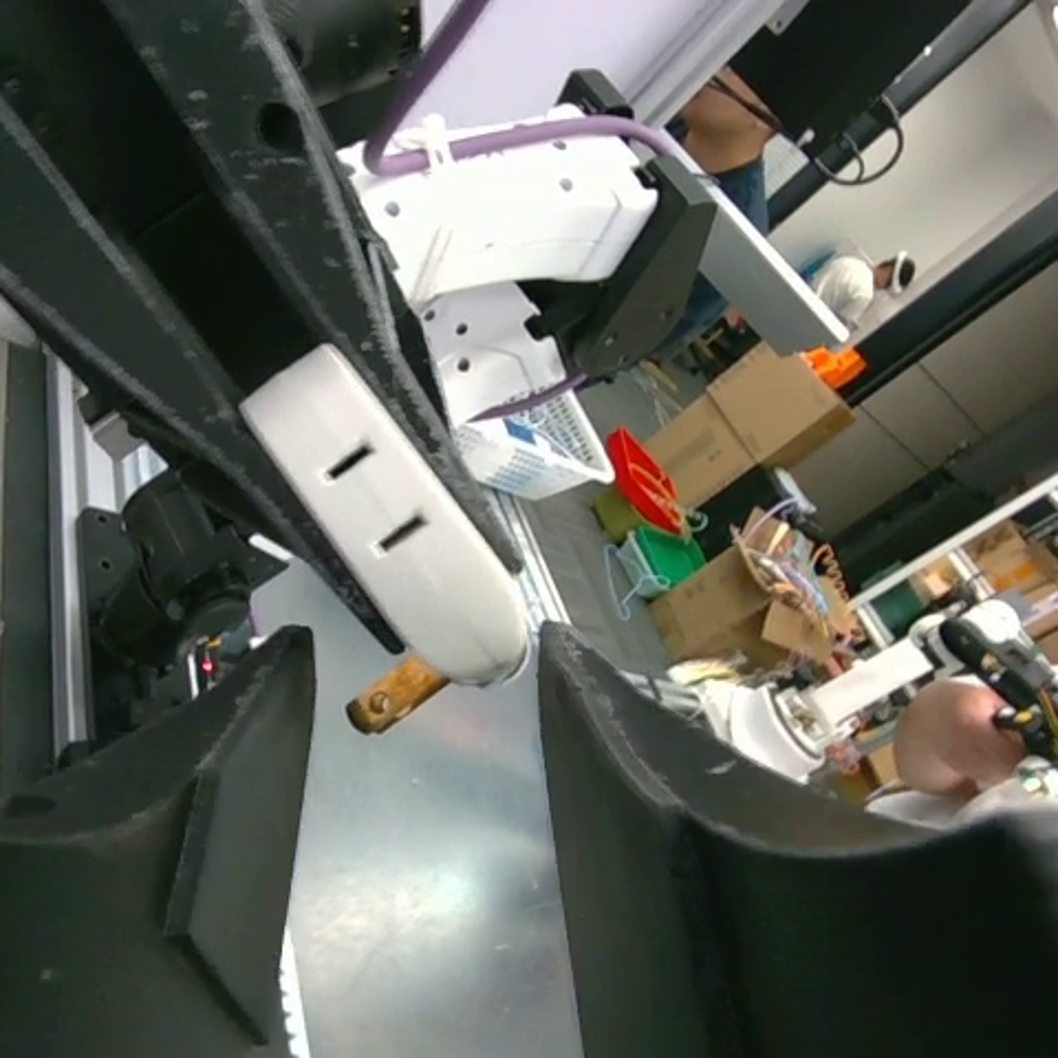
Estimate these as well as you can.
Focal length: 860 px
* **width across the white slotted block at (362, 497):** 17mm.
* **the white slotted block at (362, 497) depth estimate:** 119mm.
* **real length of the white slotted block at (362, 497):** 55mm.
